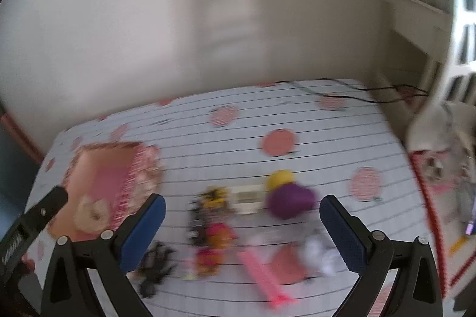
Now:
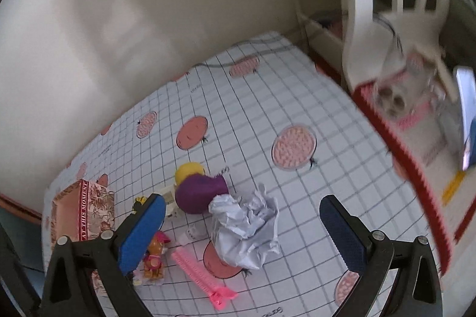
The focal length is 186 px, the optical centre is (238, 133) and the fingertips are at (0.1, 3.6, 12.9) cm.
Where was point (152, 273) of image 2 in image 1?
[208, 268]
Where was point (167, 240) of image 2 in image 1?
[235, 237]
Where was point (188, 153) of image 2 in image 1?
[274, 160]
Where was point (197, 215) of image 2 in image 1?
[278, 220]
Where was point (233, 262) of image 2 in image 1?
[318, 266]
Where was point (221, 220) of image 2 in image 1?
[319, 227]
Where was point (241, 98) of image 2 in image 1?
[327, 129]
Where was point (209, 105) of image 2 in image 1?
[297, 124]
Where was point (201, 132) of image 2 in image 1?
[289, 146]
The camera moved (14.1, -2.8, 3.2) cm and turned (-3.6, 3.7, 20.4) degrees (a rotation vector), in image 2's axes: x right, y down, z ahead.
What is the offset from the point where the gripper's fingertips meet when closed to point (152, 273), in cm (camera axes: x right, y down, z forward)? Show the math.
In image 1: (208, 268)
Lens distortion: too large to triangulate
Depth by eye ~ 21.1 cm
Right of the camera ~ -13.7 cm
Down from the camera ~ 22.3 cm
From the fingertips = (right, down, depth) - fingertips = (-13.7, 22.3, 21.1) - (0.1, 3.6, 12.9) = (-13.8, 18.7, 8.2) cm
Between the fingers? no
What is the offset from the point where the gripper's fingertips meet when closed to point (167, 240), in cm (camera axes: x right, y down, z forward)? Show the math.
In image 1: (235, 237)
Lens distortion: too large to triangulate
Depth by eye ~ 24.6 cm
Right of the camera ~ -11.4 cm
Down from the camera ~ 17.1 cm
From the fingertips = (right, down, depth) - fingertips = (-11.4, 17.1, 24.6) - (0.1, 3.6, 12.9) = (-11.5, 13.5, 11.7) cm
Between the fingers? no
